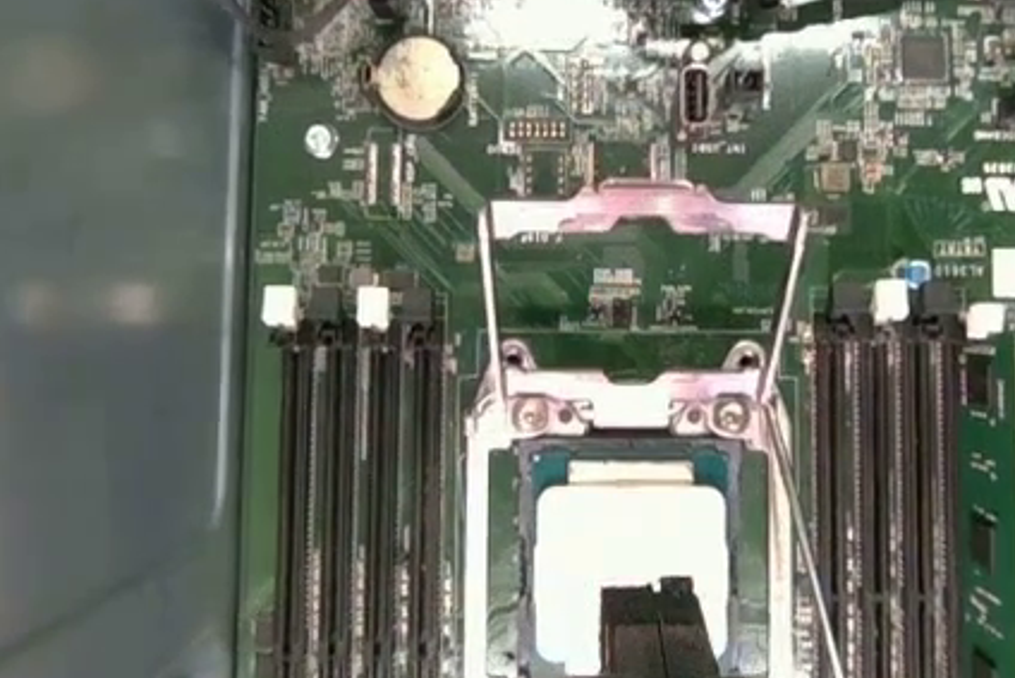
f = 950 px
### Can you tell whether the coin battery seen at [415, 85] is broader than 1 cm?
Yes

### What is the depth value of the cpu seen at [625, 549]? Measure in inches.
Estimated at 8.4 in.

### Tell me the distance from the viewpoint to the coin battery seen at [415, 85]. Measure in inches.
The coin battery seen at [415, 85] sits about 8.8 in away.

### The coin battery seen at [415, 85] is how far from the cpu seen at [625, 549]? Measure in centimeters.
Roughly 11.7 cm in a straight line.

